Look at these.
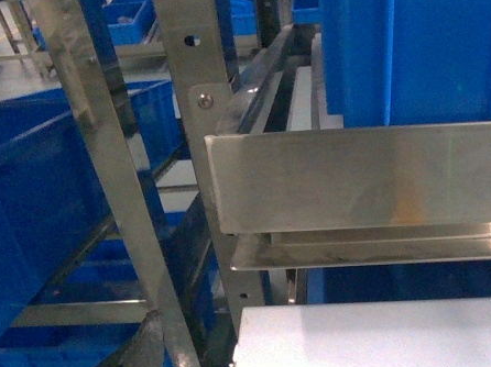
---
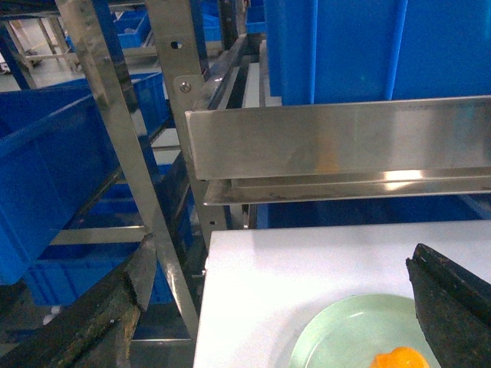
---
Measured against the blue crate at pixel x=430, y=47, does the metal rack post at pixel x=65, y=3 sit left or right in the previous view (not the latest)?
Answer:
left
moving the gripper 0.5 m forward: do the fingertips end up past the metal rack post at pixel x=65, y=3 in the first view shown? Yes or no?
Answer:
yes
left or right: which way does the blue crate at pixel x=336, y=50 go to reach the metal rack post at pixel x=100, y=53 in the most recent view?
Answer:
left
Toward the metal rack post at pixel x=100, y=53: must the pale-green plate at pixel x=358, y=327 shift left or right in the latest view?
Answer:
left
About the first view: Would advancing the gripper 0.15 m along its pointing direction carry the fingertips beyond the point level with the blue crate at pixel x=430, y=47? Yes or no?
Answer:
no
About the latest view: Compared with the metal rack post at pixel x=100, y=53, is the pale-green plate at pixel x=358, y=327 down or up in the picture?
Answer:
down
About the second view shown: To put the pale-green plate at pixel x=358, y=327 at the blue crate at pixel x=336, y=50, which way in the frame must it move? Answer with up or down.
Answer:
up
